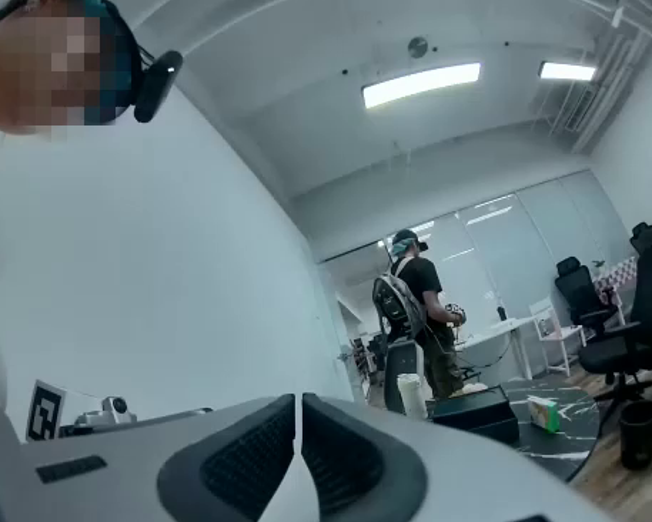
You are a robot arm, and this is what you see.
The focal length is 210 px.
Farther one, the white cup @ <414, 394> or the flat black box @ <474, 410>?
the white cup
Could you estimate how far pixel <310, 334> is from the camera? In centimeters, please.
about 154.9 centimeters
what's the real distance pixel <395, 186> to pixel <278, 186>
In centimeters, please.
about 167.9 centimeters
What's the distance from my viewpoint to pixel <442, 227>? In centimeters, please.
about 280.2 centimeters
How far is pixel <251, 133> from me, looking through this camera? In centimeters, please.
about 213.2 centimeters
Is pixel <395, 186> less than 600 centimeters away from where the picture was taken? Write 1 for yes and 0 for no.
1
